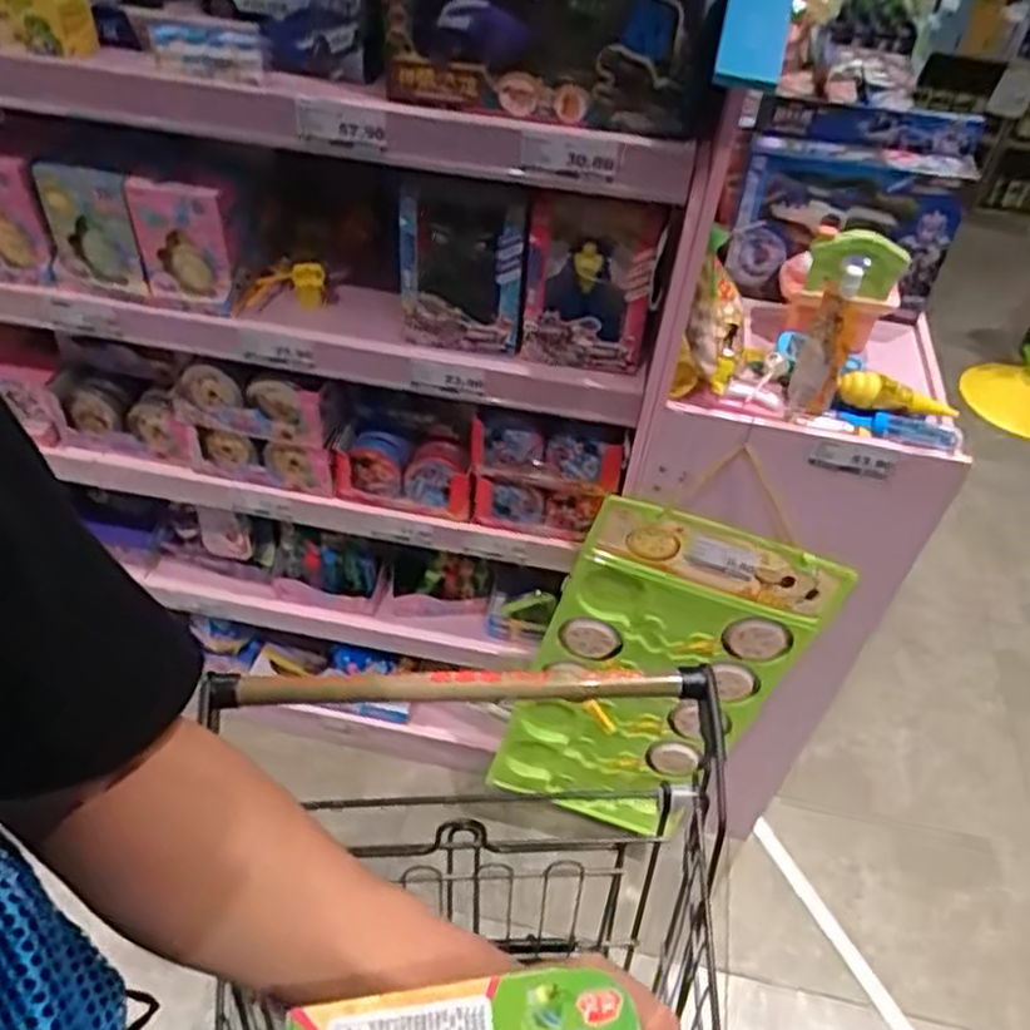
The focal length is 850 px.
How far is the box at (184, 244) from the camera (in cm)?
96.6
